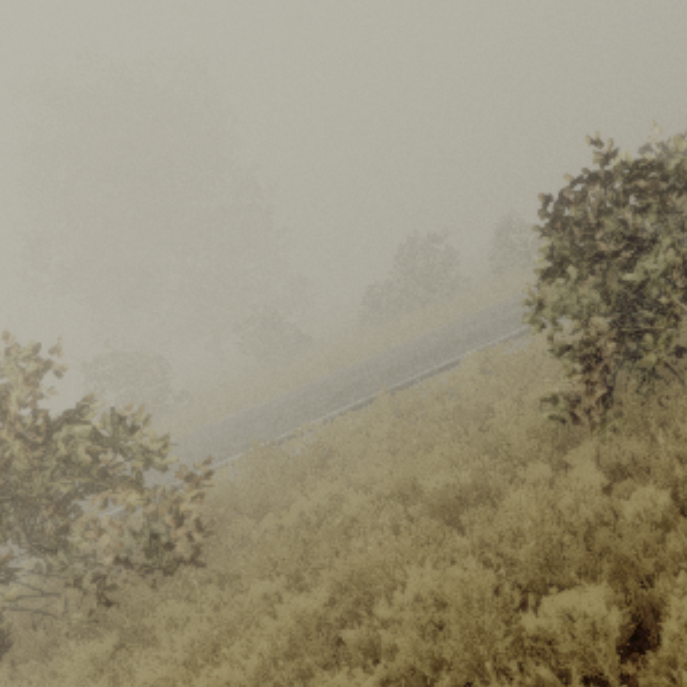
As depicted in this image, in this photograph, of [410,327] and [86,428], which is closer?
[86,428]

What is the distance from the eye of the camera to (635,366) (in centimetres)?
826

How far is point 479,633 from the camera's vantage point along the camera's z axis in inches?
203

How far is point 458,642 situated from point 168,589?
4541 millimetres

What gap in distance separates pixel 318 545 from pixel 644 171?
16.5 ft

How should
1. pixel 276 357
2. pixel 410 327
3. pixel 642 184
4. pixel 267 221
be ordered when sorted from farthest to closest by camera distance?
pixel 267 221 → pixel 276 357 → pixel 410 327 → pixel 642 184

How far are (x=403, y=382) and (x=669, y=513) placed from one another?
1094cm

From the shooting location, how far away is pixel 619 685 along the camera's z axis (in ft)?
13.8

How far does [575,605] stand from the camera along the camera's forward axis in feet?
14.0

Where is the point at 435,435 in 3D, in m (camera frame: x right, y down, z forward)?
(1.35, 1.31, 10.26)

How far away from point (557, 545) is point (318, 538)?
367cm

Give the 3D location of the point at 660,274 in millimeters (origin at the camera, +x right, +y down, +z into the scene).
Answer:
(3214, -695, 6960)

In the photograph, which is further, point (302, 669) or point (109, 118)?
point (109, 118)

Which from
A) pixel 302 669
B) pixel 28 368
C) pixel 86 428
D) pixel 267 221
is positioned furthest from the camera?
pixel 267 221

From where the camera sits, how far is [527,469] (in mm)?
7161

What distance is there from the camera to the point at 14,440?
8583mm

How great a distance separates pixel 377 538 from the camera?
24.5 feet

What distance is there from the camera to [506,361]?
12289mm

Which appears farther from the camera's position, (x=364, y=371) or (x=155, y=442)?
(x=364, y=371)

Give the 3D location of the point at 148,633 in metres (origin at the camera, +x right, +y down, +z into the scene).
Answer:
(-1.95, 3.06, 8.28)

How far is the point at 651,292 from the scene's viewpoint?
7002 millimetres
